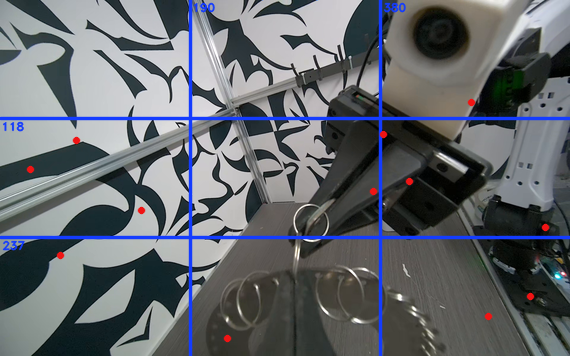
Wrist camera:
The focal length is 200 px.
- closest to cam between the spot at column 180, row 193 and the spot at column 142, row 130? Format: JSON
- {"answer": "spot at column 142, row 130"}
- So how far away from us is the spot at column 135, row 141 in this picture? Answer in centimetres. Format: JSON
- {"answer_cm": 51.4}
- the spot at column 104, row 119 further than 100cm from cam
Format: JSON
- {"answer": false}
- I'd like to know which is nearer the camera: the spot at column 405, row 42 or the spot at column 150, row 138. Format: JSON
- {"answer": "spot at column 405, row 42"}
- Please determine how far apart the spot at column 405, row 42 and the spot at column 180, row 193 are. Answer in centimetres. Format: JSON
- {"answer_cm": 67.4}
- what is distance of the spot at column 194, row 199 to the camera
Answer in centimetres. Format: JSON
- {"answer_cm": 65.7}
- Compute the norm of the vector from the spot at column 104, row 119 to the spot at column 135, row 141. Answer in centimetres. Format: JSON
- {"answer_cm": 7.5}
